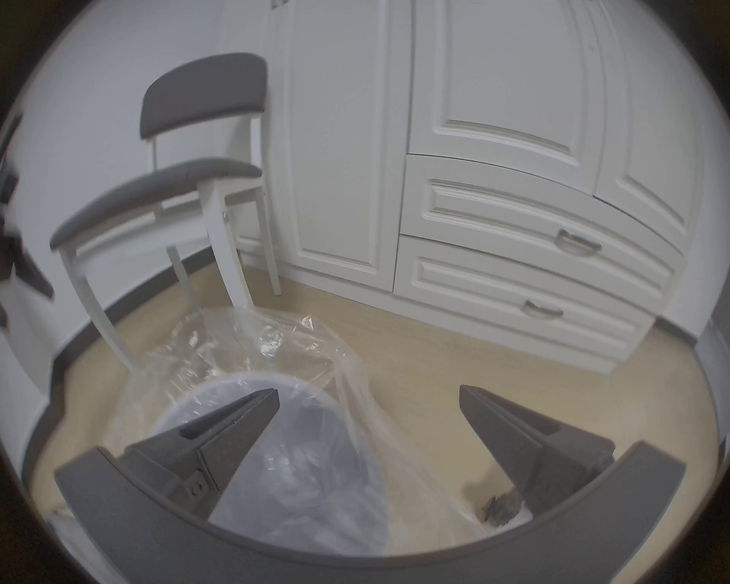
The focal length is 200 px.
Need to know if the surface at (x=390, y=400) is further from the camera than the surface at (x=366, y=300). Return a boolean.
false

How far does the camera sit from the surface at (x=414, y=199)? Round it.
41 cm

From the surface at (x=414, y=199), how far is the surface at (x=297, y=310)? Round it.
48 cm

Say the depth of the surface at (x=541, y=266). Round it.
34 cm

